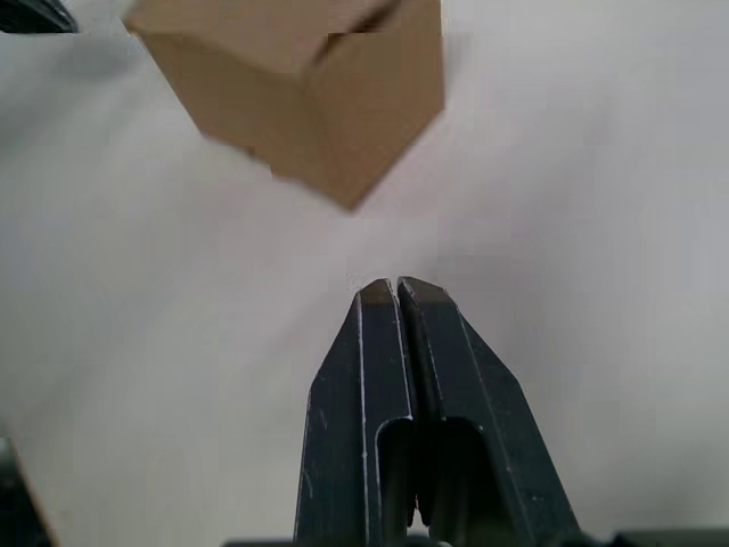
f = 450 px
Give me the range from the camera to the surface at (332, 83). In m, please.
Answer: ~0.128 metres
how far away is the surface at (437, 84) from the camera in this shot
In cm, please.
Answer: ~17.1 centimetres
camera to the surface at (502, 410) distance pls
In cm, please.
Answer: ~6.1 centimetres
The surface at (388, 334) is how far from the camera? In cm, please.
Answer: ~7.2 centimetres
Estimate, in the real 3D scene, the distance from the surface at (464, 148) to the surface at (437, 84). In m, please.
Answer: ~0.027 metres
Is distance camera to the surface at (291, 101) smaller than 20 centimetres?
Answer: Yes
